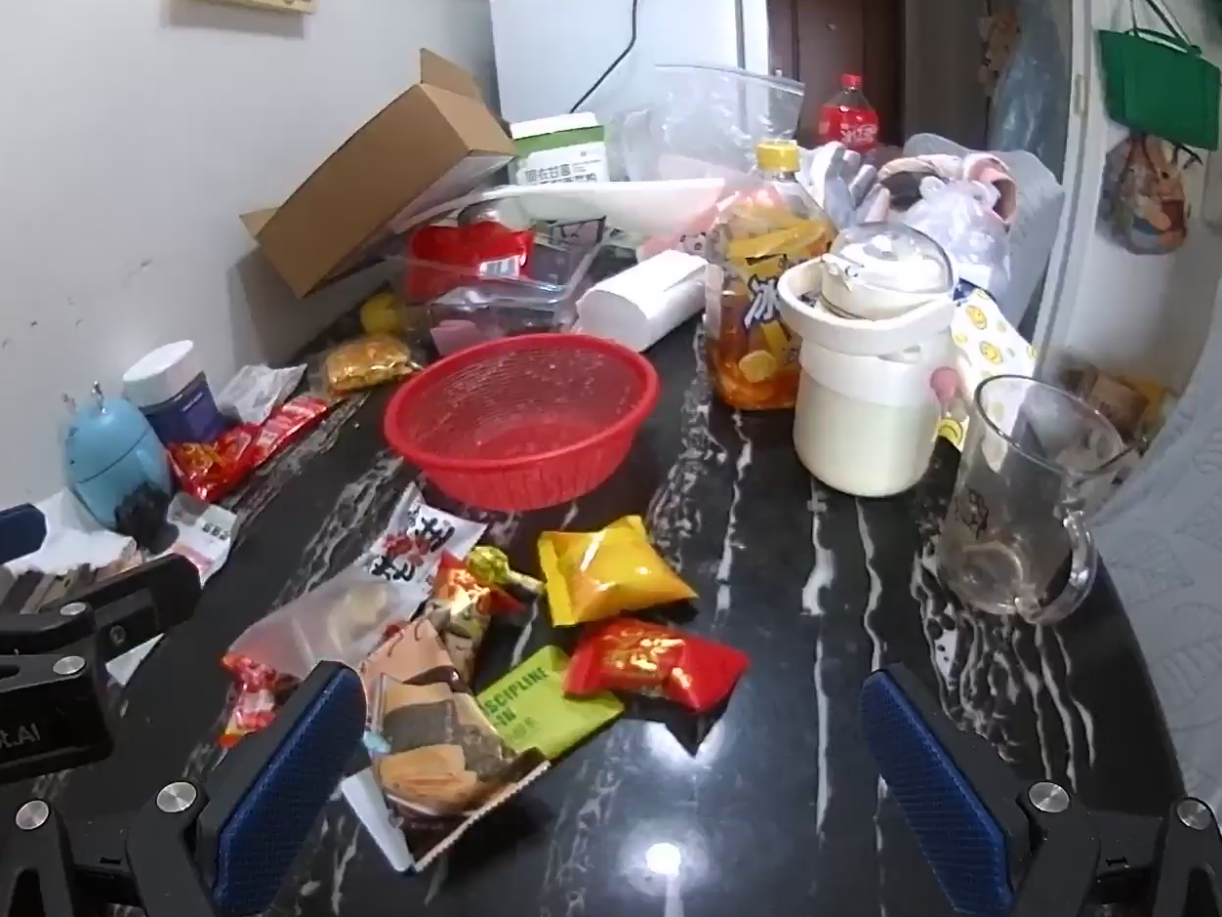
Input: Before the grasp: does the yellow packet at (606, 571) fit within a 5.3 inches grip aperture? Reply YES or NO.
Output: YES
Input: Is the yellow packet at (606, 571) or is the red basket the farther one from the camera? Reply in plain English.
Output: The farther one is the red basket.
